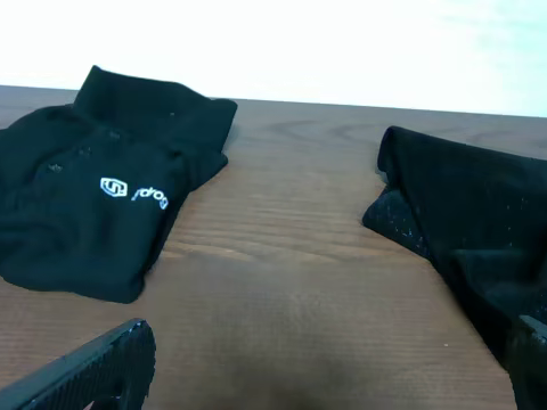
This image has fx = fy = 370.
Q1. how far is the black fabric garment seen at <78, 180> away from the gripper tips
A. 12.7 in
B. 47.5 in
C. 24.5 in
D. 6.5 in
A1. A

